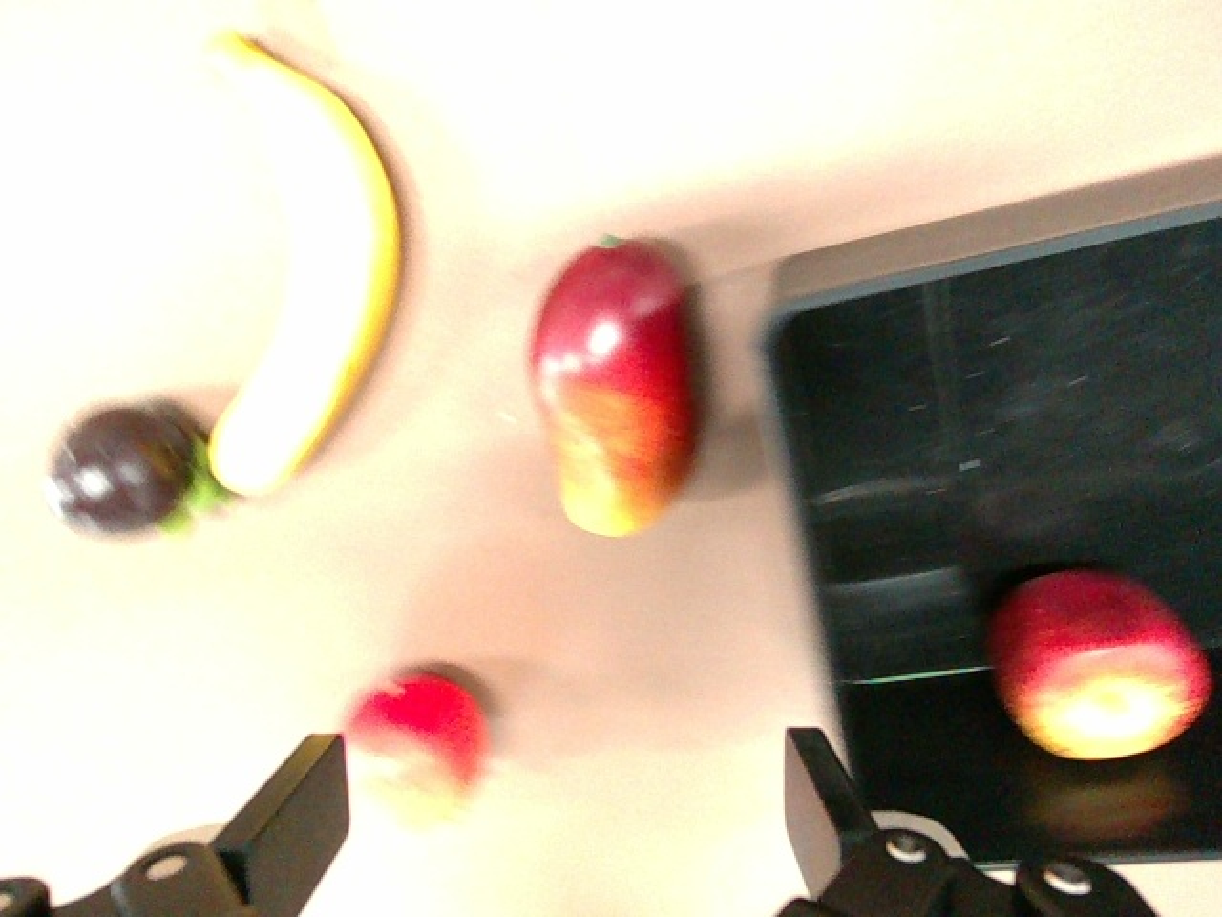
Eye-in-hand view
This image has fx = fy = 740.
Input: Would a block dropped immediately to the image-left of the small red fruit seen at (x=421, y=738) crowd the space between the small red fruit seen at (x=421, y=738) and the red-yellow mango?
1. no 2. yes
Output: 1. no
Input: Reading the photo left to right like a line of English text, do you come to the small red fruit seen at (x=421, y=738) after or before the photo's centre?
1. after 2. before
Output: 2. before
Input: If the photo is cropped starting at the lower edge, would the red-yellow mango be removed before the small red fruit seen at (x=421, y=738)?
1. no 2. yes
Output: 1. no
Input: With y growing downward, would a filter keeping objects whose y is greater than the y of the red-yellow mango keep the small red fruit seen at (x=421, y=738)?
1. no 2. yes
Output: 2. yes
